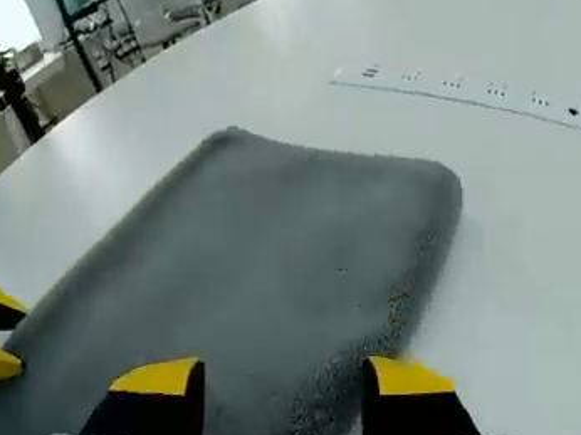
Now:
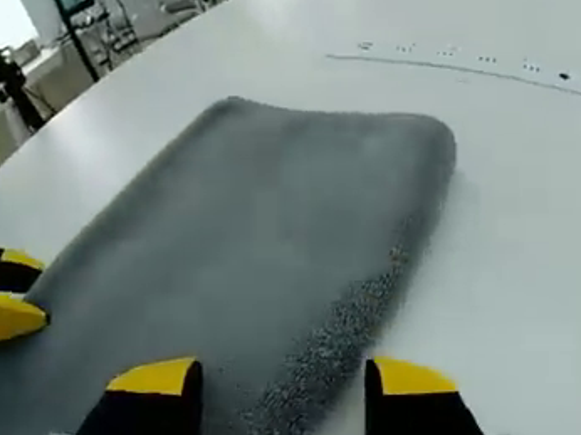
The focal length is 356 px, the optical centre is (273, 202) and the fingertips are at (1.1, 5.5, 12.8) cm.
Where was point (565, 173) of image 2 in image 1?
[571, 219]
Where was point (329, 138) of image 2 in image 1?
[331, 181]
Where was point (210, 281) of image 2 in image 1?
[211, 321]
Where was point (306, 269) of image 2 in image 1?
[306, 319]
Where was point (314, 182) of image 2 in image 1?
[315, 231]
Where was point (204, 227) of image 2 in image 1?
[201, 270]
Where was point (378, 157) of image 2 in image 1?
[380, 204]
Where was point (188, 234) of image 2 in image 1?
[186, 276]
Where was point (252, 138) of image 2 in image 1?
[251, 177]
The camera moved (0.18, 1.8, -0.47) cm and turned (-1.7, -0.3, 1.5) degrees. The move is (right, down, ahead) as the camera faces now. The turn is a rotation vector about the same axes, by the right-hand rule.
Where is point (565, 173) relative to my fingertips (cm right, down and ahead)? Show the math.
Match in image 1: (571, 219)
Lens distortion: too large to triangulate
Depth ≈ 15.6 cm
Right of the camera ≈ 17.1 cm
Down from the camera ≈ -1.7 cm
Offset = (right, down, depth) − fingertips = (17.1, -1.7, 15.6) − (1.1, 5.5, 12.8) = (16.0, -7.2, 2.8) cm
Between the fingers? no
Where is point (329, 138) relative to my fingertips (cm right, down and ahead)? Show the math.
Match in image 1: (331, 181)
Lens distortion: small
Without the rotation = (331, 181) rotated by (1.7, 0.3, -1.5) degrees = (332, 169)
Shift in y = 169 − 138 = 31 px
Pixels from centre = 169 − 202 = -33 px
Depth = (focal length × move down − pixels from centre × move ahead) / shift = (356 × 1.8 − (-33) × (-0.47)) / 31 = (640.8 − 15.51) / 31 = 625.29 / 31 = 20.2 cm
Right of the camera = (x − centre x) × depth / focal length = (329 − 273) × 20.2 / 356 = 3.2 cm
Down from the camera = (y − centre y) × depth / focal length = (138 − 202) × 20.2 / 356 = -3.6 cm
Offset = (right, down, depth) − fingertips = (3.2, -3.6, 20.2) − (1.1, 5.5, 12.8) = (2.1, -9.1, 7.4) cm
Between the fingers? no
